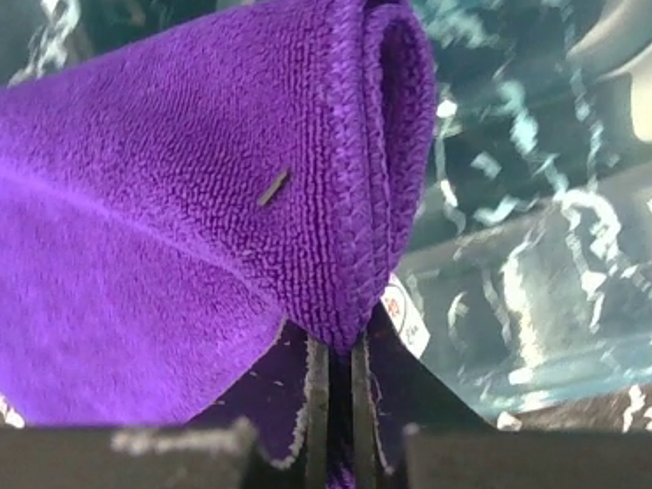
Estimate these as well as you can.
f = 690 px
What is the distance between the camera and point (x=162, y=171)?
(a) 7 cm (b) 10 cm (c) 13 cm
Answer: c
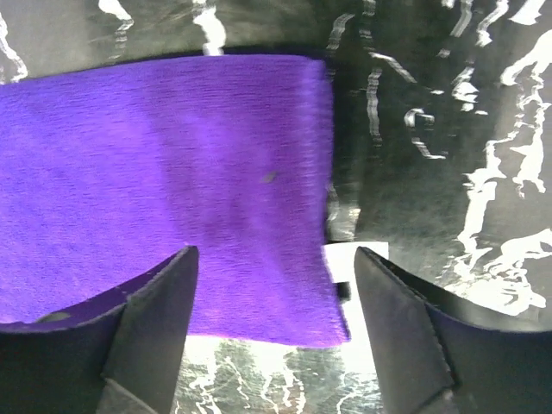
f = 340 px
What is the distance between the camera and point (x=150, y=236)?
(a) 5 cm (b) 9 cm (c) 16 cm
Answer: c
